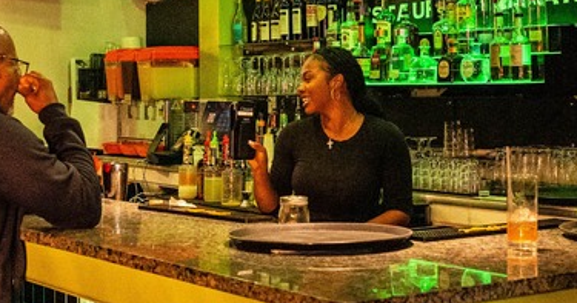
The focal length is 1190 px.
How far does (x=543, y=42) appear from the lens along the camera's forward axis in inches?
209

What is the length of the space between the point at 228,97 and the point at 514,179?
15.1ft

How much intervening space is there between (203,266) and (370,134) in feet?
5.00

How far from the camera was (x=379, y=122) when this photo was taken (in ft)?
14.0

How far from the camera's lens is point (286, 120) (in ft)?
23.0

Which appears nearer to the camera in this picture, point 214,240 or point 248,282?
point 248,282

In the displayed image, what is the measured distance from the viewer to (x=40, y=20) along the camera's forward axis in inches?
336

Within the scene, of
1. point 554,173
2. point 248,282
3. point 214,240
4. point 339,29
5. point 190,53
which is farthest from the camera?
point 190,53

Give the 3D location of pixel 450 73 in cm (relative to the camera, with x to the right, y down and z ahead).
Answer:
(78, -38, 568)

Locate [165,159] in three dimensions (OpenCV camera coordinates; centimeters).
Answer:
(-78, 5, 750)

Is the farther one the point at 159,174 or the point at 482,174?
the point at 159,174

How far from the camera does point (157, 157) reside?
752cm

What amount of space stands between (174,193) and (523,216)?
408 cm

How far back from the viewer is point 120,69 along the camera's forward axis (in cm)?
800

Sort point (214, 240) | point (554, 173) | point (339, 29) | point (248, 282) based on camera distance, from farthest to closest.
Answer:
point (339, 29) → point (554, 173) → point (214, 240) → point (248, 282)

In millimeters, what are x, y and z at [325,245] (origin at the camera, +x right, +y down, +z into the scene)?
(91, 229, 2923)

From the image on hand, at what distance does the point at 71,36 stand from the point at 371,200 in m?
4.90

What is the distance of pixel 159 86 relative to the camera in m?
7.78

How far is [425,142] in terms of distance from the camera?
6.09 m

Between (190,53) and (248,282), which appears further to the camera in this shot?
(190,53)

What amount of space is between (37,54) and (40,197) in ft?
19.6

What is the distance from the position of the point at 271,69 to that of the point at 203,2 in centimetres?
107

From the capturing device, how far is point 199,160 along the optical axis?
16.1 feet
